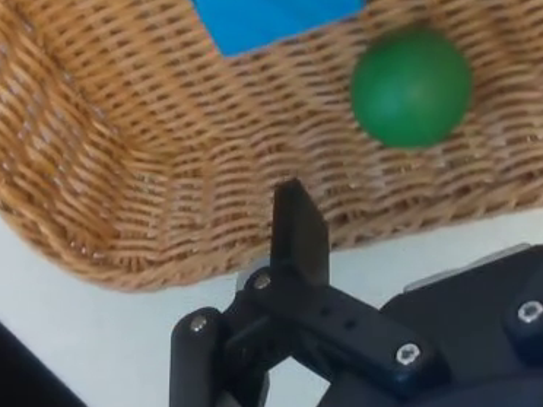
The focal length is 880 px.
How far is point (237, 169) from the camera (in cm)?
37.5
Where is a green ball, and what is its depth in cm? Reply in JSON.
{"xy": [412, 79], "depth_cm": 30.6}
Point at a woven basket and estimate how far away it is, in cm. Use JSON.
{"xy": [45, 50], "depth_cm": 35.5}
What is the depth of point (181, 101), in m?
0.36
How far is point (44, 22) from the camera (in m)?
0.35
